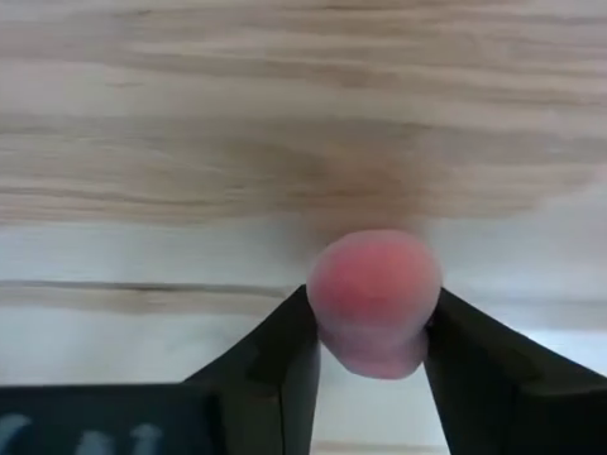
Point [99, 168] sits 3.9 in from the camera.
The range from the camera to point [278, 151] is 3.7 in.
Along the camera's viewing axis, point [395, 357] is 3.4 in out.
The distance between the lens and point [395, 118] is 3.4 in.
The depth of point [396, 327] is 3.2 in.
